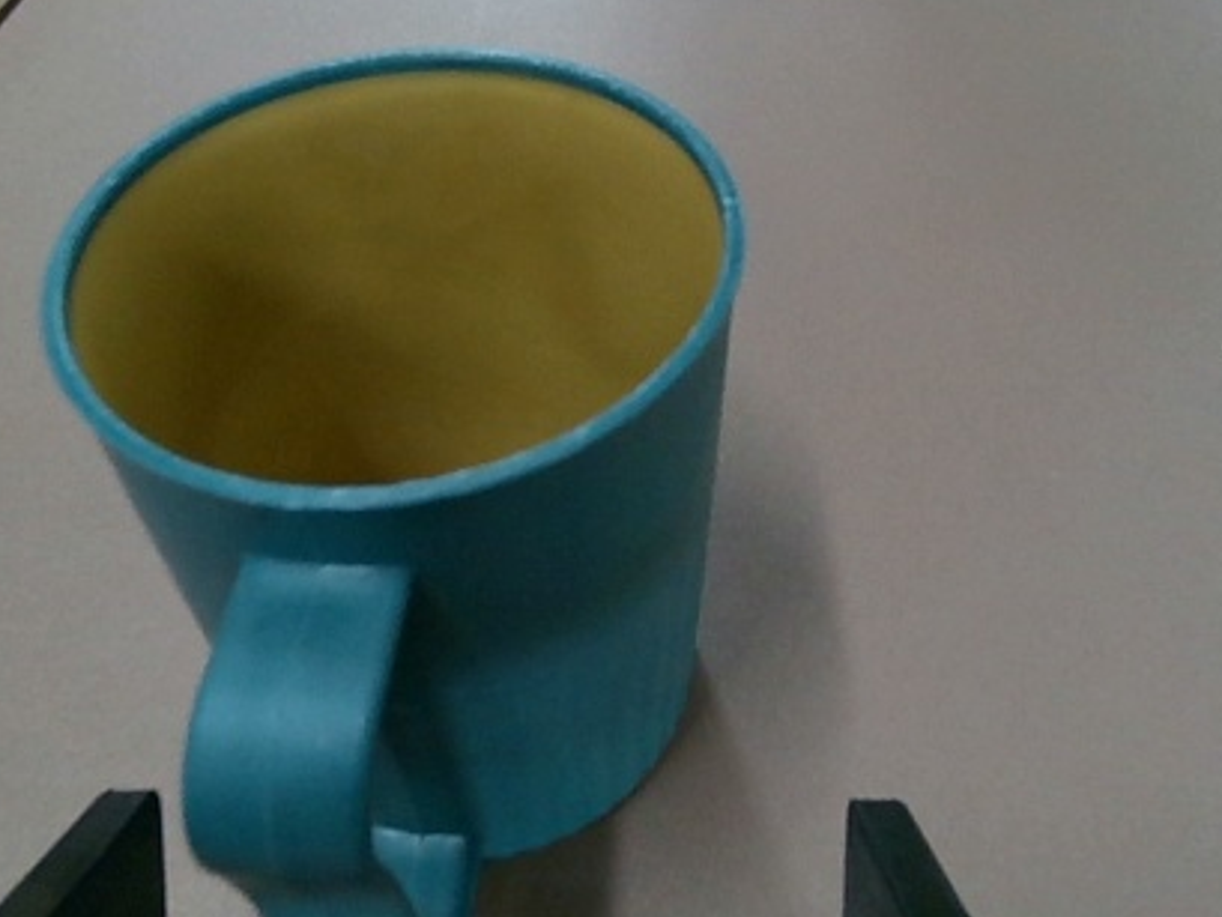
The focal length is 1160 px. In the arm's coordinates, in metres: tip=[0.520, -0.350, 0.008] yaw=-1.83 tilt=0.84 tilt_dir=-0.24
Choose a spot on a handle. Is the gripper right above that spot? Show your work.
Handle: pixel (366, 903)
Spot straight below the gripper: (510, 817)
Gap right in the image ~ -0.011 m
Gap up in the image ~ -0.025 m
Image right, in the arm's axes = (cos(yaw), sin(yaw)) = (cos(-1.83), sin(-1.83)) = (-0.256, -0.967)
Image up, in the arm's axes = (-sin(yaw), cos(yaw)) = (0.967, -0.256)
Move = gap right * image right + gap up * image up = -0.011 * (-0.256, -0.967) + (-0.025) * (0.967, -0.256) = (-0.021, 0.017) m
New position = tip + move = (0.520, -0.350) + (-0.021, 0.017) = (0.499, -0.333) m
Distance to move = sqrt((-0.021)**2 + 0.017**2) = 0.027 m
Lined up (within 0.02 m)? 0.027 >= 0.02, so no
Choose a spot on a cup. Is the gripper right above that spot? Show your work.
Cup: pixel (383, 324)
Spot straight below the gripper: (510, 817)
Gap right in the image ~ -0.019 m
Gap up in the image ~ 0.066 m
Image right, in the arm's axes = (cos(yaw), sin(yaw)) = (cos(-1.83), sin(-1.83)) = (-0.256, -0.967)
Image up, in the arm's axes = (-sin(yaw), cos(yaw)) = (0.967, -0.256)
Move = gap right * image right + gap up * image up = -0.019 * (-0.256, -0.967) + 0.066 * (0.967, -0.256) = (0.069, 0.001) m
New position = tip + move = (0.520, -0.350) + (0.069, 0.001) = (0.589, -0.349) m
Distance to move = sqrt(0.069**2 + 0.001**2) = 0.069 m
Lined up (within 0.02 m)? 0.069 >= 0.02, so no
